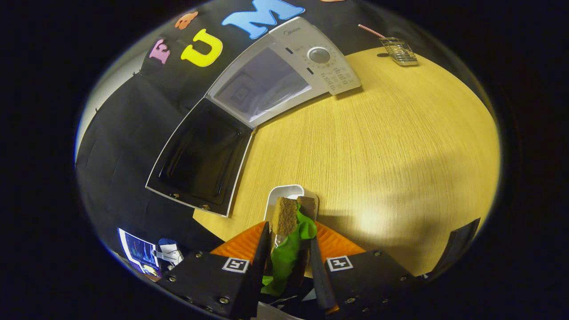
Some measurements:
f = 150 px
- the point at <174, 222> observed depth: 75 centimetres
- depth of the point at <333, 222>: 19 centimetres
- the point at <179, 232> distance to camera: 76 centimetres
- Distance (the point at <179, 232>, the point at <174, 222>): 10 centimetres
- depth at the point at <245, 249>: 9 centimetres
